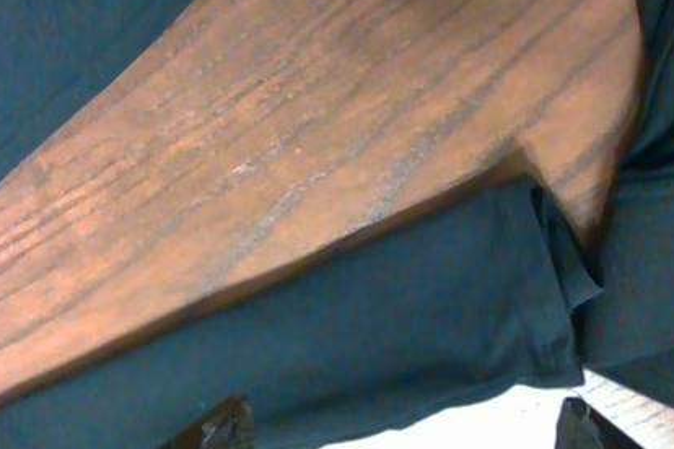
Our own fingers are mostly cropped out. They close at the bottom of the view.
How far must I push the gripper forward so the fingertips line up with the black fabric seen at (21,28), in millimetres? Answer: 145
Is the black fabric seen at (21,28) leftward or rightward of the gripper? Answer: left
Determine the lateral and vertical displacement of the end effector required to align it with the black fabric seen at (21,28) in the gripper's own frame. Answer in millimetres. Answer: left by 149, then up by 63
